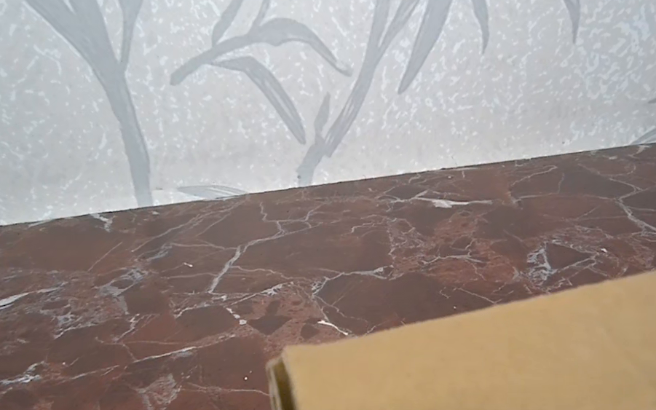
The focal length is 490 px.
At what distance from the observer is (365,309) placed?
0.376 meters

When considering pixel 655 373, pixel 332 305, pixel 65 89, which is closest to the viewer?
pixel 655 373

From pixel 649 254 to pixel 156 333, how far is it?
1.367ft

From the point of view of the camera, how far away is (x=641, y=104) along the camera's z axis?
28.35 inches

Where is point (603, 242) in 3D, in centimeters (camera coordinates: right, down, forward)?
(25.2, 3.4, 45.4)

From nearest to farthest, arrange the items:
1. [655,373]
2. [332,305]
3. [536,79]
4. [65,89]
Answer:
[655,373] → [332,305] → [65,89] → [536,79]

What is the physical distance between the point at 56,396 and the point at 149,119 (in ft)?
1.188

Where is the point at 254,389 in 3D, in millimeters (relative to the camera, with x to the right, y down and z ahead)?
(-47, 110, 301)

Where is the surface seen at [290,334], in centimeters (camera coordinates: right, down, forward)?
(-2.8, 9.0, 35.2)

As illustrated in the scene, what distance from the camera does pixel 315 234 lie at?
495 millimetres

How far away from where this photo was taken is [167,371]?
32.0 centimetres

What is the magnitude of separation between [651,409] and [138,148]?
1.993 ft

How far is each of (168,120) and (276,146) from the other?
132 mm

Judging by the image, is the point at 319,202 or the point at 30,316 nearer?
the point at 30,316

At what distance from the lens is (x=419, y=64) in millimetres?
643

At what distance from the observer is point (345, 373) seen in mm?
82

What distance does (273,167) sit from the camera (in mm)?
644

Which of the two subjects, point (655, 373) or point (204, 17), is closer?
point (655, 373)

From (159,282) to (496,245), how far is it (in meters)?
0.309

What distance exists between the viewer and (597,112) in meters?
0.711

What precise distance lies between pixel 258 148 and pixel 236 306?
11.16 inches

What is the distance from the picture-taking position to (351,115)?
2.115 ft

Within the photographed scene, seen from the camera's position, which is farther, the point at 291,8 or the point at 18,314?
the point at 291,8
